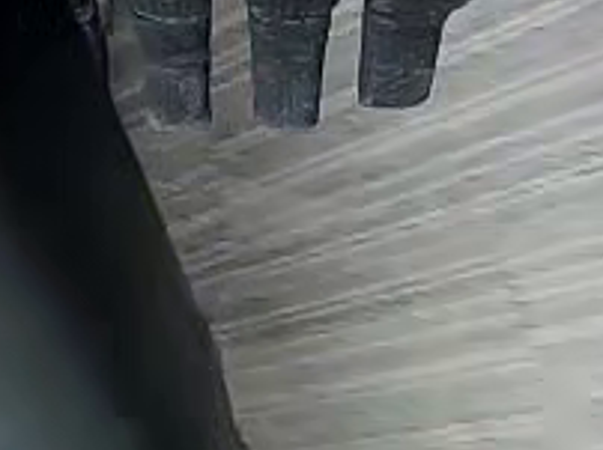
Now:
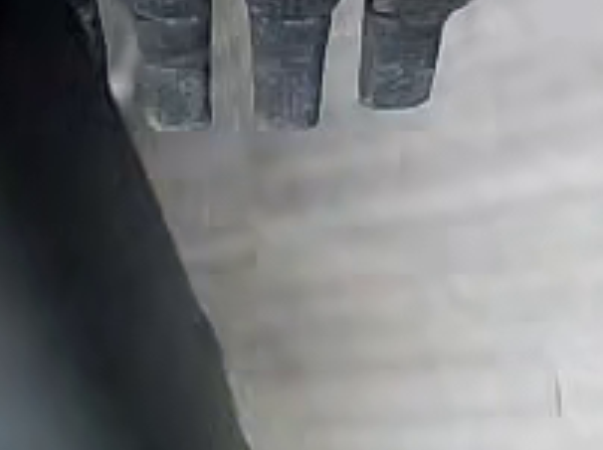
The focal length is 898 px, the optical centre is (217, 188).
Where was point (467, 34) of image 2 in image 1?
out of view
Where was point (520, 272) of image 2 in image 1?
[477, 211]
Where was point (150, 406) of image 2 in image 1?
on the gripper
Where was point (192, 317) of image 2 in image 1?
on the gripper
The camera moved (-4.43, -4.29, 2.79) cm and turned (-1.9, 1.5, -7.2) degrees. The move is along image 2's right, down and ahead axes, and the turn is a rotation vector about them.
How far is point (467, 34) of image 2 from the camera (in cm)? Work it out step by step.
Same point in image 1: out of view, so can't triangulate
Depth by eye ~ 69.2 cm
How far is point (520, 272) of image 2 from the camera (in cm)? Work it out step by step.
Same point in image 1: (477, 211)
Lens distortion: small
Corrected for the turn = (477, 211) rotated by (1.9, -1.5, 7.2) degrees = (449, 212)
Shift in x = 449 - 520 = -71 px
Pixels from centre = 449 - 217 = 232 px
Depth = (focal length * move right - pixels from centre * move ahead) / shift = (898 * (-4.43) - 232 * 2.79) / (-71) = (-3978.14 - 647.28) / (-71) = -4625.42 / (-71) = 65.1 cm
